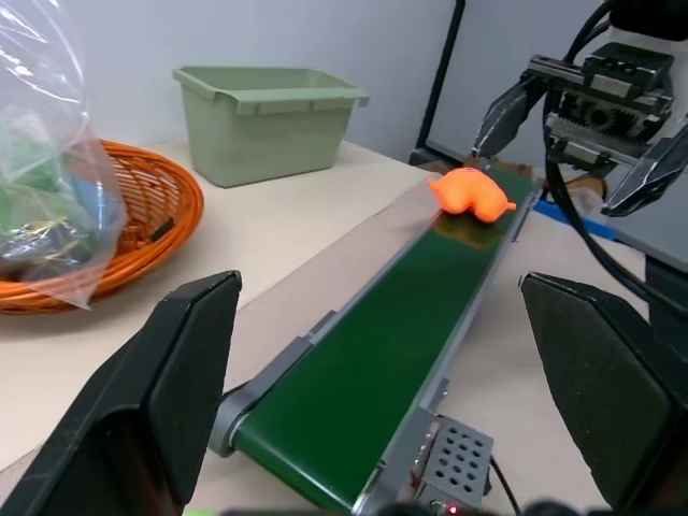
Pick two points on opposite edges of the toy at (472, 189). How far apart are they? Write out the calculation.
True size ≈ 5.3 cm
Opposite edges: (468, 209), (478, 170)
Size in pixels = sqrt((478 - 468)^2 + (209 - 170)^2) = 40 px
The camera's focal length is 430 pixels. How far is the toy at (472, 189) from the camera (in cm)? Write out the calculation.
Distance from the camera = focal length * true size / size in pixels = 430 * 5.3 / 40 = 57.0 cm
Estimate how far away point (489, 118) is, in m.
0.231
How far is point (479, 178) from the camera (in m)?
0.530
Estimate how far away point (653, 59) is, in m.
0.207
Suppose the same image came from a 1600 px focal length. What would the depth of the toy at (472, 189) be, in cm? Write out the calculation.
Distance from the camera = focal length * true size / size in pixels = 1600 * 5.3 / 40 = 212.0 cm
